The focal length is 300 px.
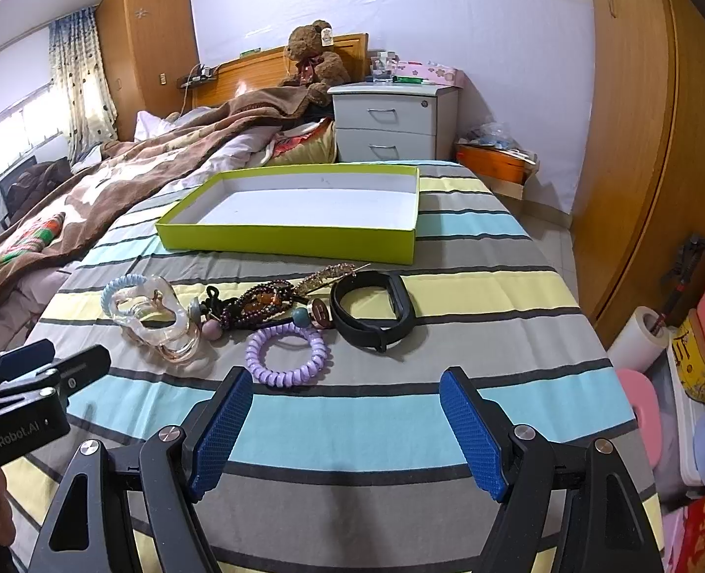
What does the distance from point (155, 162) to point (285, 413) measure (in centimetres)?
120.4

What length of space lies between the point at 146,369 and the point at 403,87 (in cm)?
105.1

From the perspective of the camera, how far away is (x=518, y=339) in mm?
183

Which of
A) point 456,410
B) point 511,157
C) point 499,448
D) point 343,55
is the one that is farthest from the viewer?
point 343,55

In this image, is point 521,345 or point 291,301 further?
point 291,301

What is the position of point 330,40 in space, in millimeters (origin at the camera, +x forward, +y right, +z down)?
(964, -84, -1041)

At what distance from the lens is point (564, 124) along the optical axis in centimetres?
94.4

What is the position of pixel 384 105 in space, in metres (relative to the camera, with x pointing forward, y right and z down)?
(0.907, 0.113, -0.622)

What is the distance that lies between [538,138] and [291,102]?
1.095 m

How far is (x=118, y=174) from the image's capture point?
0.928 m

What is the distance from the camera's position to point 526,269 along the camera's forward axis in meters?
0.235

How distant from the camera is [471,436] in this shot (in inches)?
3.19

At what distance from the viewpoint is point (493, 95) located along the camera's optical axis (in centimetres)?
104.7

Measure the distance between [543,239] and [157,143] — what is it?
74.44 inches

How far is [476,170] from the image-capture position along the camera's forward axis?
43.08 inches

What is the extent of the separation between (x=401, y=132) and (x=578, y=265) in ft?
2.742

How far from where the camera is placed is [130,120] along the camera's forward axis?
5.294 feet

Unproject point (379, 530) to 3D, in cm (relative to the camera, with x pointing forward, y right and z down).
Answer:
(10.6, 1.3, 11.3)

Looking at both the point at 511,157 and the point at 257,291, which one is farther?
the point at 511,157

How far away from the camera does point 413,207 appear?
1.055 feet

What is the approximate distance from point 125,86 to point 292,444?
264.1 cm

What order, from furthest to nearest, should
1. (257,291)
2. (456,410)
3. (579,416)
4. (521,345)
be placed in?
(257,291) > (521,345) > (579,416) > (456,410)

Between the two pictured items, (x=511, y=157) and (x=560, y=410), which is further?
(x=511, y=157)
